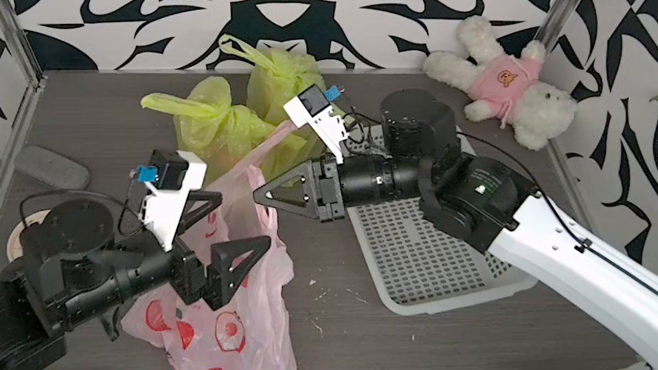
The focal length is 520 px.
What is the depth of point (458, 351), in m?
0.841
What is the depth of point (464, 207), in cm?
48.9
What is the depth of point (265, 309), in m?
0.637
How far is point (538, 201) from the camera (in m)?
0.490
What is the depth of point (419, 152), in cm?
52.0
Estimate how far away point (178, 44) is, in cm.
120.0
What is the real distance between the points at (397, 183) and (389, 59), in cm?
75.5
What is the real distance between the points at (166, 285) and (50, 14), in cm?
82.8
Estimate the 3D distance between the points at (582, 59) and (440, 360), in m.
0.684
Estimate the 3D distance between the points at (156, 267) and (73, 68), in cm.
85.5
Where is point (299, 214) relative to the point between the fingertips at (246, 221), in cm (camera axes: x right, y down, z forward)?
6.0, -0.8, 0.4
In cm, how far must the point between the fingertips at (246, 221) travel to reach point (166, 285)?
11.7
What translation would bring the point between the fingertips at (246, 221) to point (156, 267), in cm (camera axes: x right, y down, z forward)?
-8.4, 2.8, -8.2
